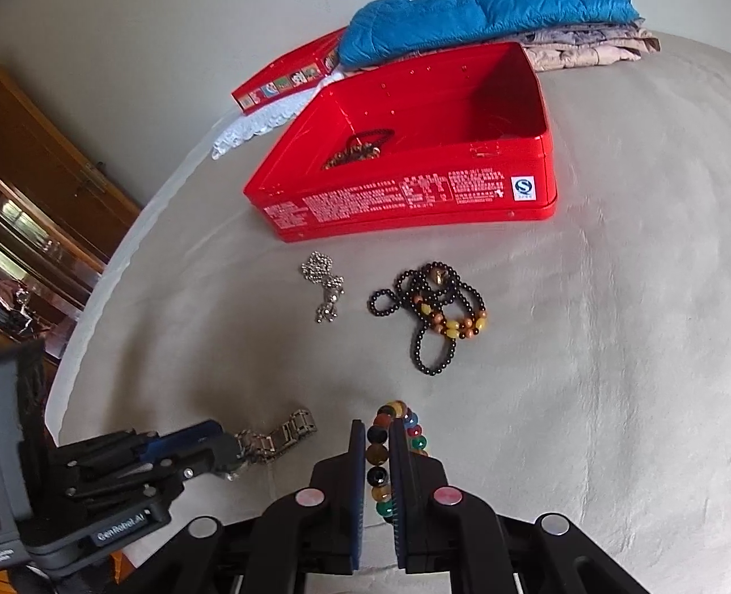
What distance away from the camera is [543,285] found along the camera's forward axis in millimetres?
194

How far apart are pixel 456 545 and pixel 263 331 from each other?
0.246 meters

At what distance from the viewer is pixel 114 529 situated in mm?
95

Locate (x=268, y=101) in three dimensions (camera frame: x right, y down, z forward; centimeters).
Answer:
(-20.2, -41.5, 62.9)

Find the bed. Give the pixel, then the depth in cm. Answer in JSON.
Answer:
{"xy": [660, 379], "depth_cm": 13.2}

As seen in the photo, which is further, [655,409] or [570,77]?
[570,77]

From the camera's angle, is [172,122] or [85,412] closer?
[85,412]

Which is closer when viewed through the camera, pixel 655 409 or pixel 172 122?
pixel 655 409

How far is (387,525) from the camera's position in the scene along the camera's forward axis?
15.5 centimetres

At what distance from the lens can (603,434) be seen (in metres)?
0.134

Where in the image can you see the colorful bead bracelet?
(377, 455)

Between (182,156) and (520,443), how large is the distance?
55.74 inches

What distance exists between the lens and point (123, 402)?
1.080 feet

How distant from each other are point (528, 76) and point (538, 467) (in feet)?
1.039

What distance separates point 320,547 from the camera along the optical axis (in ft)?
0.188

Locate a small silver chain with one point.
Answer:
(330, 287)

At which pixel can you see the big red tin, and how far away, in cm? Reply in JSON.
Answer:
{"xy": [416, 203], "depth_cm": 24.8}

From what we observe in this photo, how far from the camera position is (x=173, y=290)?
40.0cm

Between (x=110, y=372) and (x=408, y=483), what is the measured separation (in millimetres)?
484

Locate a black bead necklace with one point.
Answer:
(433, 317)

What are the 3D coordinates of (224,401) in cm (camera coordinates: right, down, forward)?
(-11.4, 8.1, 25.4)

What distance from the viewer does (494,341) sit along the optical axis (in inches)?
7.45
